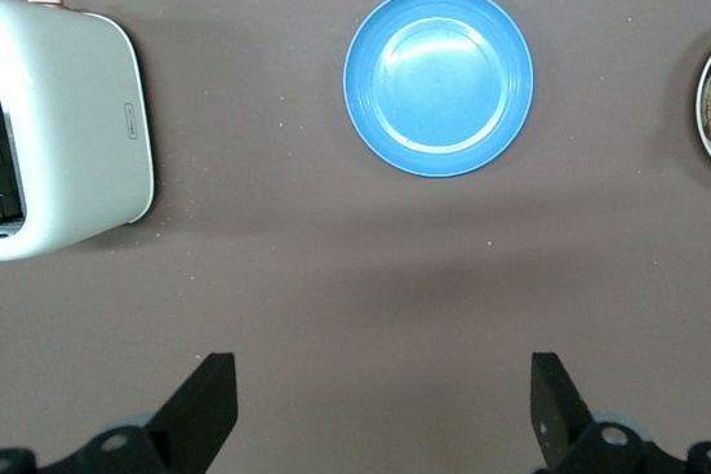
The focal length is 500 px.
Suppose the left side of the image were blacked out. Would the white toaster be hidden?
yes
Would an arrow drawn from the gripper pointing toward the white toaster aim to the right or left?
left
